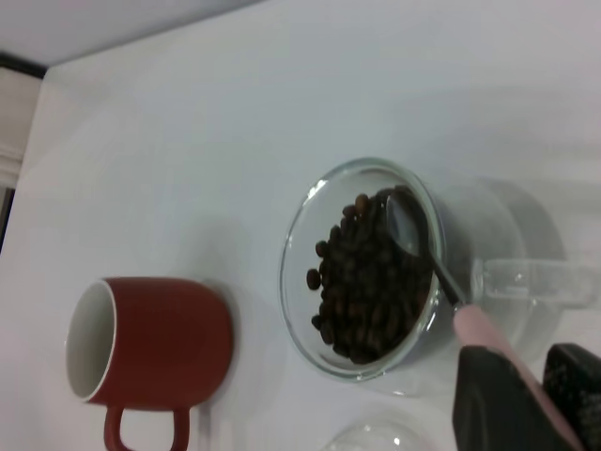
<question>Is the distance from the camera to pixel <357, 379> smaller than the distance from the camera to pixel <488, 357>?
Options: Yes | No</question>
<answer>No</answer>
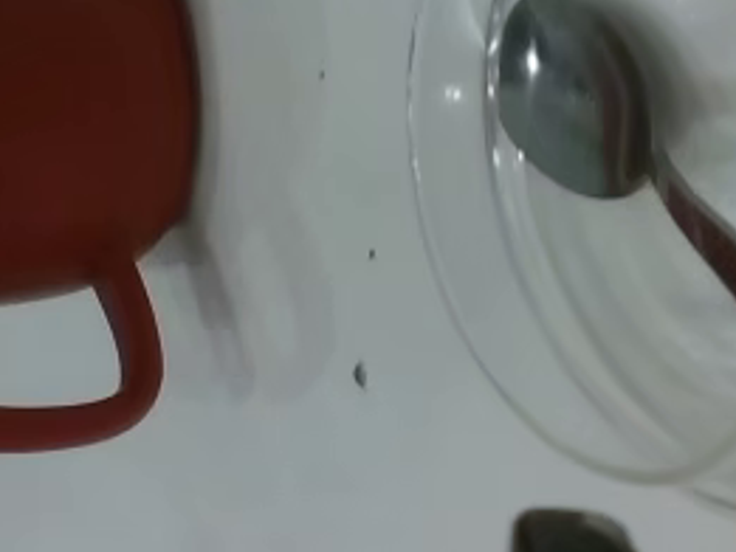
<question>Is the distance from the camera to pixel <681, 268> smaller than the distance from the camera to pixel <156, 308>?
Options: Yes | No</question>
<answer>Yes</answer>
